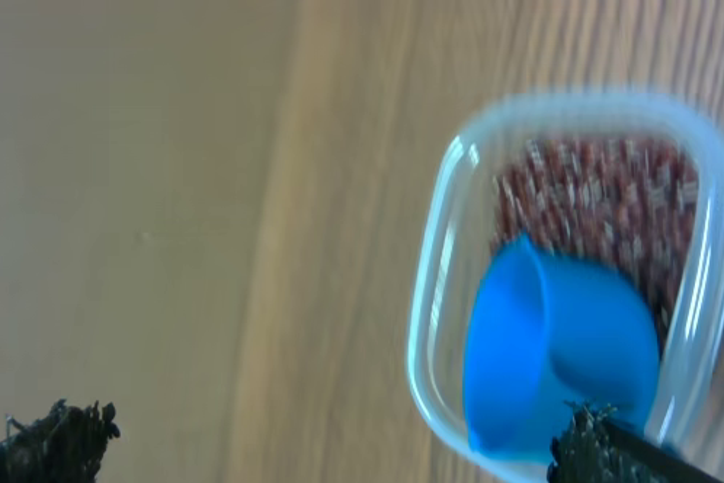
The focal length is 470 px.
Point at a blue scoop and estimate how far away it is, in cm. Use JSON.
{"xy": [561, 339], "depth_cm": 16.2}
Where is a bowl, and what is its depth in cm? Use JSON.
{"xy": [529, 117], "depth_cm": 20.1}
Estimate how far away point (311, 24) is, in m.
0.446
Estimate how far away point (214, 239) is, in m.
0.468
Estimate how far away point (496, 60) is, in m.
0.294
